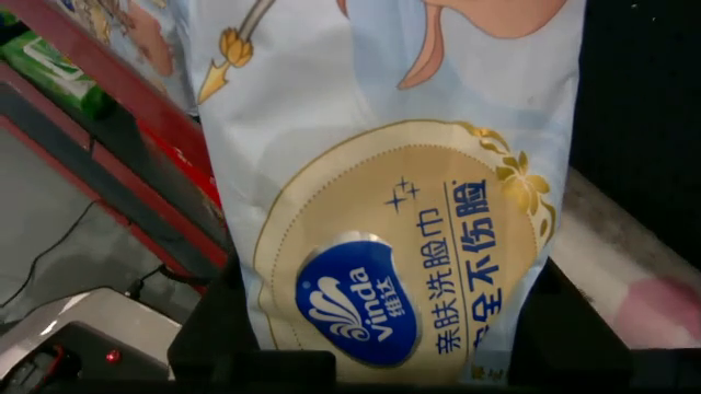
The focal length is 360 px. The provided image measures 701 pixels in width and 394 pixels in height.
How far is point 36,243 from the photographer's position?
2.975 feet

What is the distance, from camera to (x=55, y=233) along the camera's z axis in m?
0.922

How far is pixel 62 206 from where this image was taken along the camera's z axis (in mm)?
946

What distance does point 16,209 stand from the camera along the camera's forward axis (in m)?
0.914

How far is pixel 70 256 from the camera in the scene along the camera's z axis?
0.924 meters
